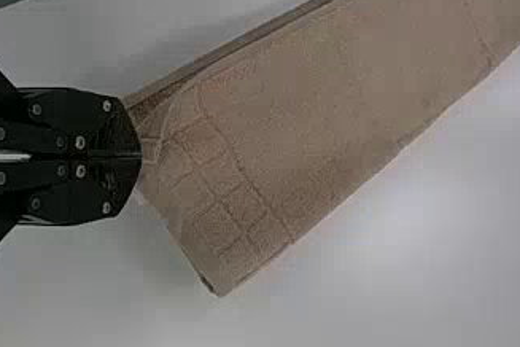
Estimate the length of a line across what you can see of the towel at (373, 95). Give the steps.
True size ≈ 16.2 cm
Edge pixels: (309, 13), (410, 142)
Apparent size = √((410 − 309)² + (142 − 13)²) = 164 px
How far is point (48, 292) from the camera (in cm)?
22.1
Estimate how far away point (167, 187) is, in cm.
24.4
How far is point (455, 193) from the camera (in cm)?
39.2
